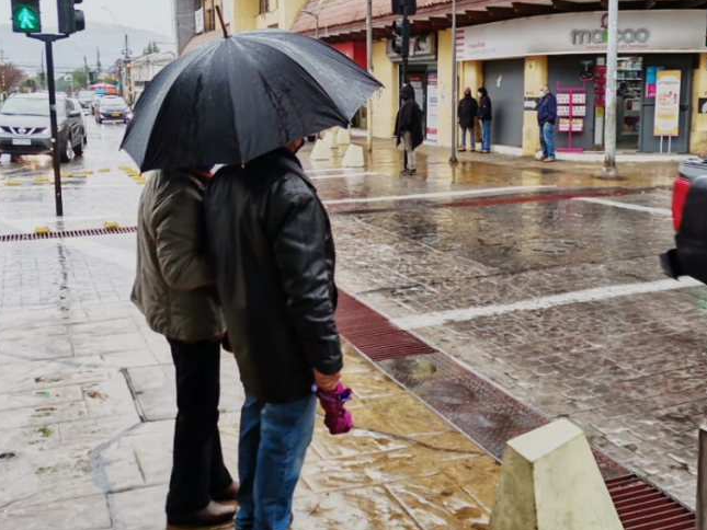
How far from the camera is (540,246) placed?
9.47 metres

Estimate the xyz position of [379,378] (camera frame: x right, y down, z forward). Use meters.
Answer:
(0.17, 0.72, 5.41)

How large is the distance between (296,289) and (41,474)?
201 cm

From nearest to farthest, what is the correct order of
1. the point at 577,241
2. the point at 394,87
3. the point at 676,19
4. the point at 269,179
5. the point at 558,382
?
1. the point at 269,179
2. the point at 558,382
3. the point at 577,241
4. the point at 676,19
5. the point at 394,87

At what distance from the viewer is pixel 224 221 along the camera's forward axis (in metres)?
2.90

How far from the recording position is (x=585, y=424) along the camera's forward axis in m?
4.61

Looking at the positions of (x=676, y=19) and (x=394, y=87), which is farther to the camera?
(x=394, y=87)

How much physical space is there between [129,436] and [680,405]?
3078 mm

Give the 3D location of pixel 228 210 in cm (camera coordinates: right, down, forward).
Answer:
(-42, -18, 288)

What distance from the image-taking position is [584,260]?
8732 millimetres

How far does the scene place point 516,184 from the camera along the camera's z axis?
15.5m

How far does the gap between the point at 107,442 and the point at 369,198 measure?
969cm

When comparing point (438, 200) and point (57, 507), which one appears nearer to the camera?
point (57, 507)

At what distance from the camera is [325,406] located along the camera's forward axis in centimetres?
297

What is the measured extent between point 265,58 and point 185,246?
738mm

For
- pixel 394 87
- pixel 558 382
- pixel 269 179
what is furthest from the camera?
pixel 394 87

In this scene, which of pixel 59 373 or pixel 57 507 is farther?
pixel 59 373

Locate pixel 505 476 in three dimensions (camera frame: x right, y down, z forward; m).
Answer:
(0.58, 0.80, 3.18)

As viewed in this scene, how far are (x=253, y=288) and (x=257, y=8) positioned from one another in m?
45.2

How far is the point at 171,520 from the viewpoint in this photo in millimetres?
3596

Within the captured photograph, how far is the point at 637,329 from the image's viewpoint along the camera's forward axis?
631 cm

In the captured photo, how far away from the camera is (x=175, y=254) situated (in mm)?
3117

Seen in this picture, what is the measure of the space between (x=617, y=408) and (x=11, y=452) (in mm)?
3238
